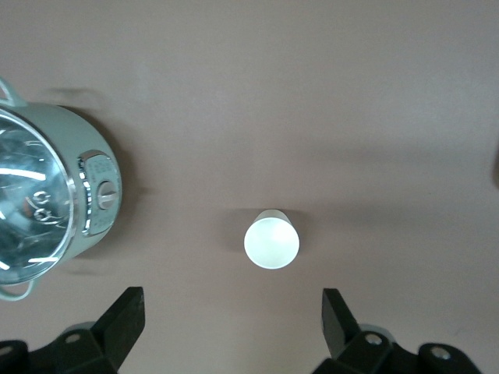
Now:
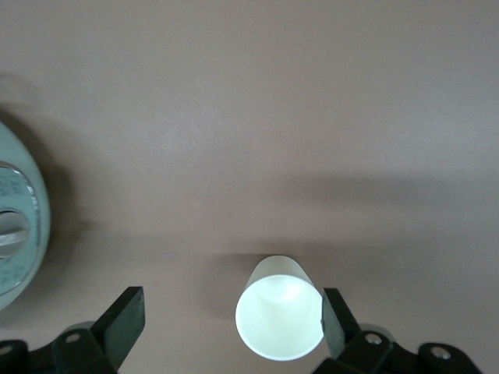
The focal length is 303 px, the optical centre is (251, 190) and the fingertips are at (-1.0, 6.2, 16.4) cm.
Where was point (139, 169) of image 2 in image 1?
[178, 152]
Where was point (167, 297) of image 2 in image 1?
[197, 238]
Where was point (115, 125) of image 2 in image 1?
[161, 122]
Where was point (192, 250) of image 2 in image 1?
[214, 206]
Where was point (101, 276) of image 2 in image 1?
[154, 225]
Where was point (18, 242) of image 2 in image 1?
[112, 200]
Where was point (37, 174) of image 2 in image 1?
[113, 157]
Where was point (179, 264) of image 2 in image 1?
[205, 216]
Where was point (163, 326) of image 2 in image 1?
[195, 257]
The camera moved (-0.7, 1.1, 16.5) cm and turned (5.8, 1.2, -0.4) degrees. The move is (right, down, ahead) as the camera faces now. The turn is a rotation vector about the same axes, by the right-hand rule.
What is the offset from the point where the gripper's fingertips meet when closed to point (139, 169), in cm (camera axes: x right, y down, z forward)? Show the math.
Match in image 1: (178, 152)
Lens distortion: small
With the camera's turn undone = (178, 152) rotated by (-5.8, -1.2, 0.4) degrees = (172, 182)
Shift in x = 172 − 139 = 33 px
Pixels from centre = 172 − 251 = -79 px
Depth = (focal length × move right − pixels from centre × move ahead) / shift = (303 × (-0.7) − (-79) × 16.5) / 33 = (-212.1 − (-1303.5)) / 33 = 1091.4 / 33 = 33.1 cm
Right of the camera = (x − centre x) × depth / focal length = (139 − 251) × 33.1 / 303 = -12.2 cm
Down from the camera = (y − centre y) × depth / focal length = (169 − 190) × 33.1 / 303 = -2.3 cm
Offset = (right, down, depth) − fingertips = (-12.2, -2.3, 33.1) − (-1.0, 6.2, 16.4) = (-11.2, -8.5, 16.7) cm
Is that point where the fingertips would close? no
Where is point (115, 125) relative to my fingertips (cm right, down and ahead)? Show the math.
Match in image 1: (161, 122)
Lens distortion: small
With the camera's turn undone = (161, 122) rotated by (-5.8, -1.2, 0.4) degrees = (156, 153)
Shift in x = 156 − 115 = 41 px
Pixels from centre = 156 − 251 = -95 px
Depth = (focal length × move right − pixels from centre × move ahead) / shift = (303 × (-0.7) − (-95) × 16.5) / 41 = (-212.1 − (-1567.5)) / 41 = 1355.4 / 41 = 33.1 cm
Right of the camera ≈ -15.1 cm
Down from the camera ≈ -7.2 cm
Offset = (right, down, depth) − fingertips = (-15.1, -7.2, 33.1) − (-1.0, 6.2, 16.4) = (-14.1, -13.4, 16.7) cm
Is that point where the fingertips would close? no
